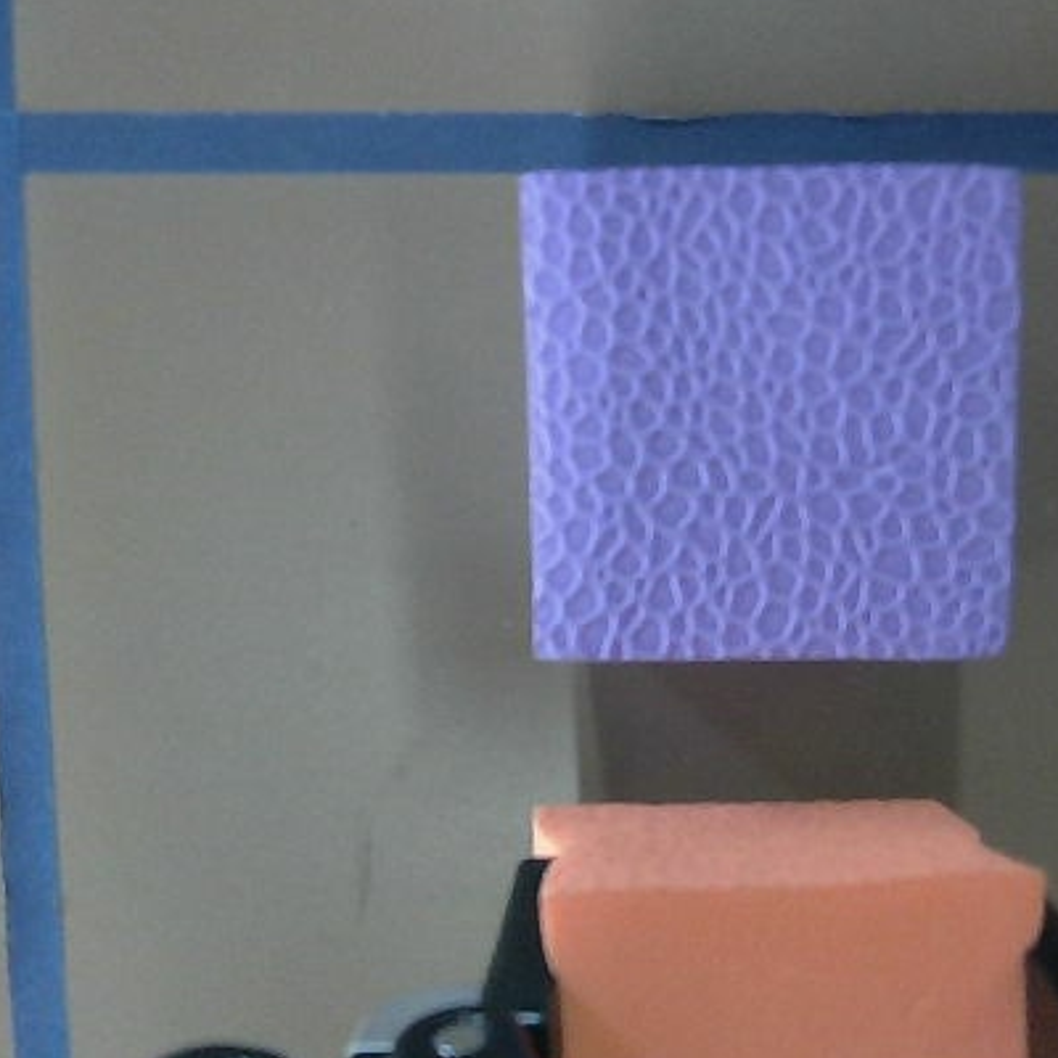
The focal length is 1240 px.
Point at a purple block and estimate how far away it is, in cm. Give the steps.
Position in the image: (771, 411)
Edges: (769, 167), (769, 659)
Span in pixels = 659 − 167 = 492 px
Real span ≈ 5.9 cm
Depth = focal length × real span / span in pixels = 1240 × 5.9 / 492 = 14.9 cm
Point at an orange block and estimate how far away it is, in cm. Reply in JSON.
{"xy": [786, 1022], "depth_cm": 14.5}
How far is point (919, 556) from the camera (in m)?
0.151
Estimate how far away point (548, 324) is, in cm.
14.7
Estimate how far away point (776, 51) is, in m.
0.203
